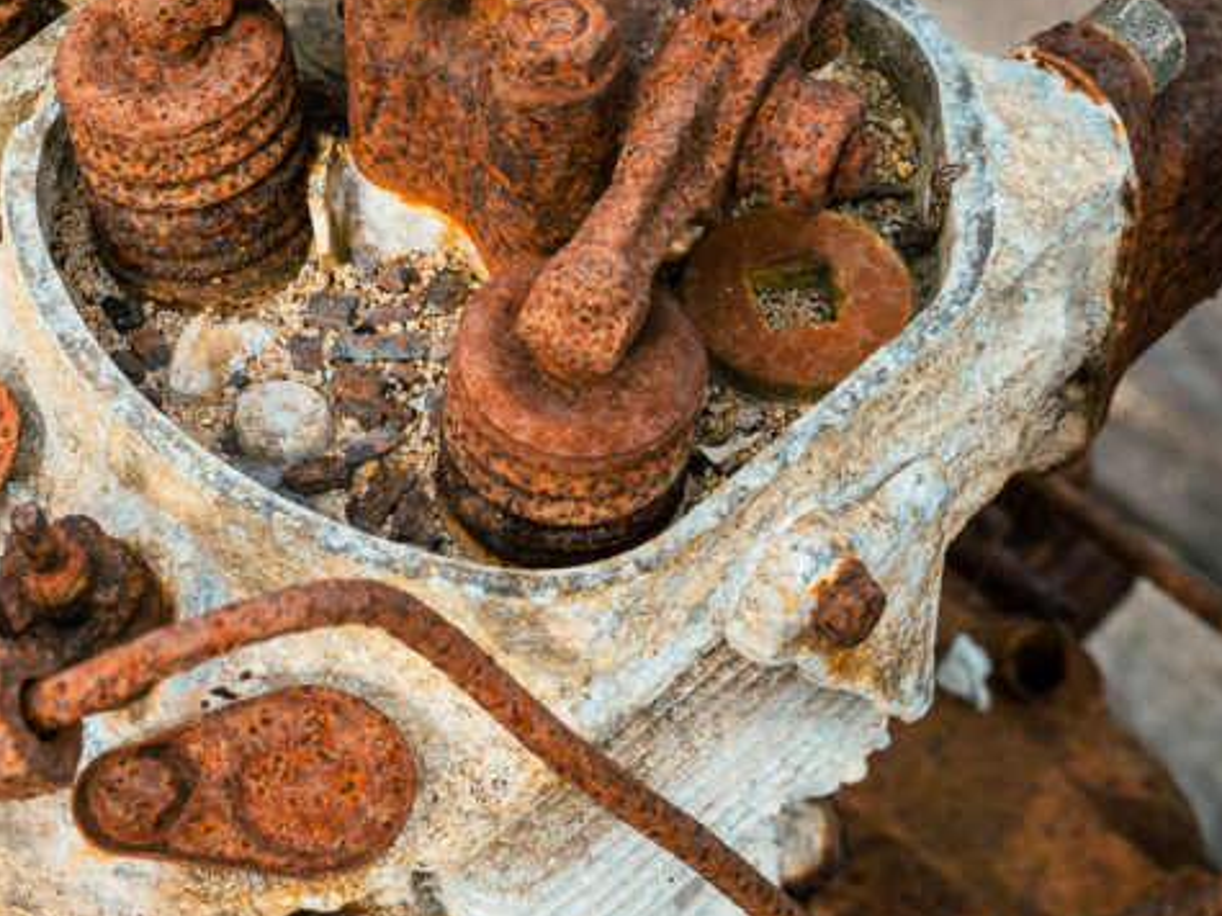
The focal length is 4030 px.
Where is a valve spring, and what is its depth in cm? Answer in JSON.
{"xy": [191, 155], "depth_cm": 89.5}
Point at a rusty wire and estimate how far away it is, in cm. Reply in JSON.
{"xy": [634, 793], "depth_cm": 83.3}
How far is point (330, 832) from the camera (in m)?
0.86
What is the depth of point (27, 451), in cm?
92.9
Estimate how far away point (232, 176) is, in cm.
90.4
